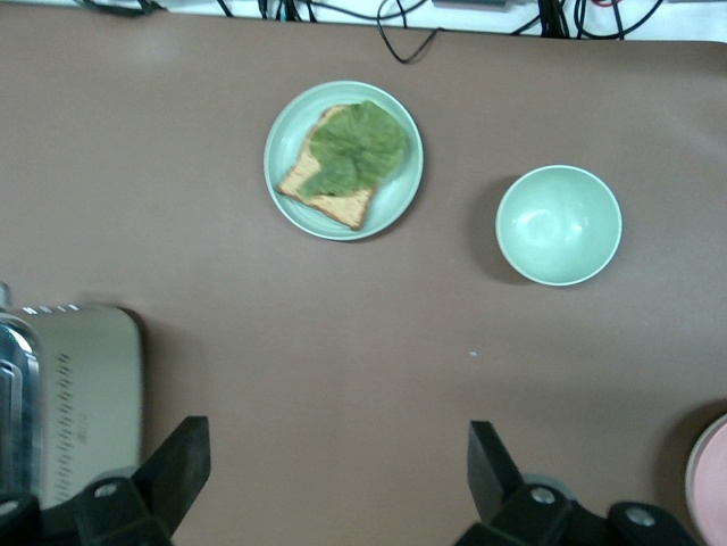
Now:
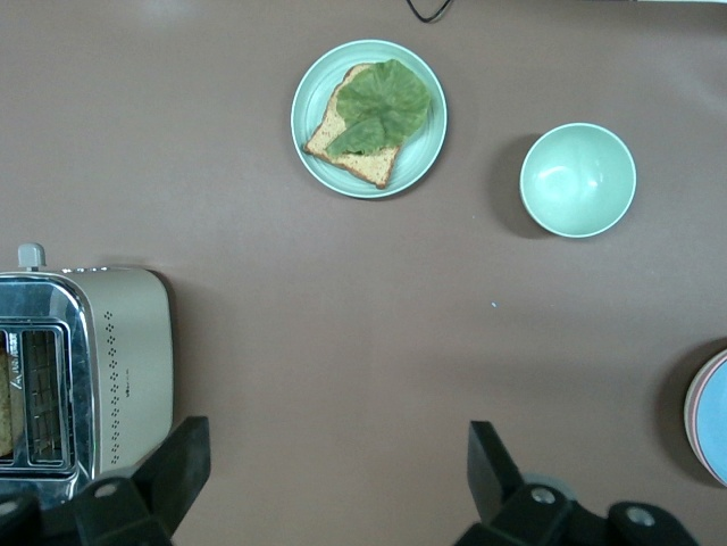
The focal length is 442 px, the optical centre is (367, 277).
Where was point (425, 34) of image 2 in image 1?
[403, 75]
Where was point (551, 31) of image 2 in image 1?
[533, 71]
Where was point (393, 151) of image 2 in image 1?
[368, 193]
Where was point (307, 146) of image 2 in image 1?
[280, 186]
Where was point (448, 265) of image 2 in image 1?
[424, 311]
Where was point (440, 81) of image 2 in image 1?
[415, 122]
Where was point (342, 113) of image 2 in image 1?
[315, 154]
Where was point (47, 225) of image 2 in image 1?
[28, 262]
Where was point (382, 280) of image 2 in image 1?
[355, 324]
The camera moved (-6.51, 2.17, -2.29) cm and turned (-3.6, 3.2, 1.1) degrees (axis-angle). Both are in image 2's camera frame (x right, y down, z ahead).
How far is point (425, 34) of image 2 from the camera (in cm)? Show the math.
In image 1: (403, 75)
Lens distortion: small
Corrected for the turn = (403, 75) rotated by (3.6, -3.2, -1.1) degrees = (375, 41)
Parallax in x = 375 - 425 = -50 px
Pixels from centre = 375 - 367 = 8 px
Depth = (focal length · move right - pixels from centre · move ahead) / parallax = (442 · (-6.51) - 8 · (-2.29)) / (-50) = (-2877.42 - (-18.32)) / (-50) = -2859.1 / (-50) = 57.2 cm
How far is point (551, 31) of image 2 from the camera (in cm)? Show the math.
In image 1: (533, 71)
Lens distortion: small
Corrected for the turn = (533, 71) rotated by (3.6, -3.2, -1.1) degrees = (506, 38)
Parallax in x = 506 - 551 = -45 px
Pixels from centre = 506 - 367 = 139 px
Depth = (focal length · move right - pixels from centre · move ahead) / parallax = (442 · (-6.51) - 139 · (-2.29)) / (-45) = (-2877.42 - (-318.31)) / (-45) = -2559.11 / (-45) = 56.9 cm
